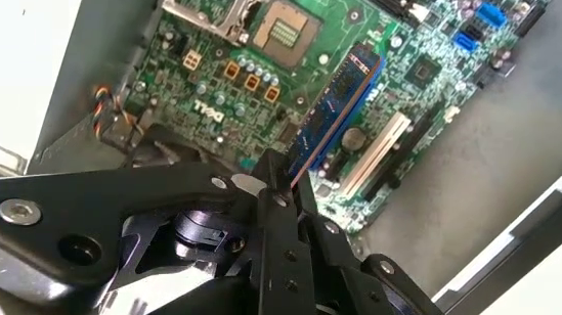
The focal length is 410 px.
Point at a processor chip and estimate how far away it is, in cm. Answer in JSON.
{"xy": [287, 31], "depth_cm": 30.7}
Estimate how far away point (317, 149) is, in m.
0.142
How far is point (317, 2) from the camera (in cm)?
29.9
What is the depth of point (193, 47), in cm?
31.3
